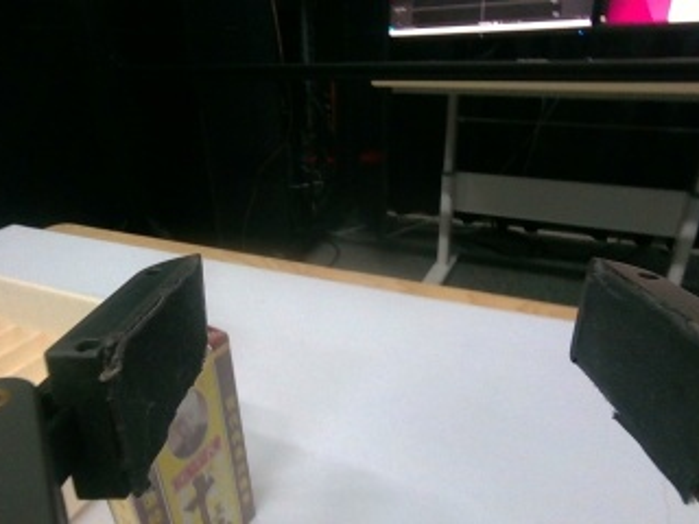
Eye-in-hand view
### Which is closest to the camera between point x=346, y=121 and the box at x=202, y=459?
1. the box at x=202, y=459
2. point x=346, y=121
1. the box at x=202, y=459

### How far does point x=132, y=173 sit from the box at x=202, y=459?
1. 0.83 m
2. 1.62 m
3. 0.42 m
2. 1.62 m

### which one closer to camera, point x=372, y=53 or point x=617, y=46?
1. point x=617, y=46
2. point x=372, y=53
1. point x=617, y=46

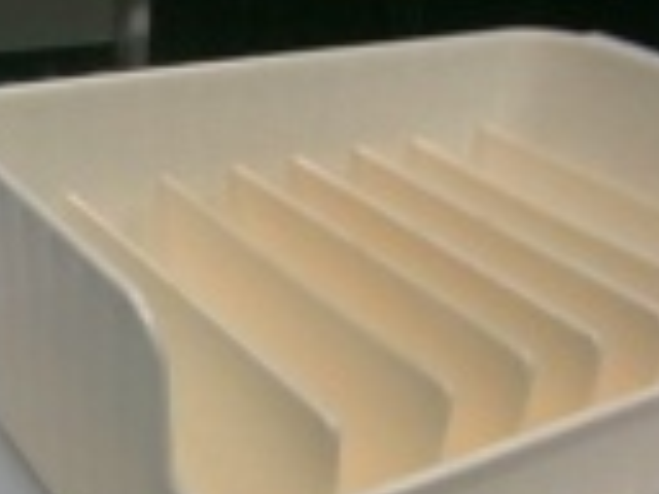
### Which is closest to the camera between point x=28, y=18 and point x=424, y=280?
1. point x=424, y=280
2. point x=28, y=18
1. point x=424, y=280

### How far does point x=625, y=59 sit from point x=28, y=18?
1. 1.76 m
2. 1.14 m
3. 2.72 m
1. 1.76 m

### which one closer to camera, point x=270, y=69 or point x=254, y=38?
1. point x=254, y=38
2. point x=270, y=69
2. point x=270, y=69

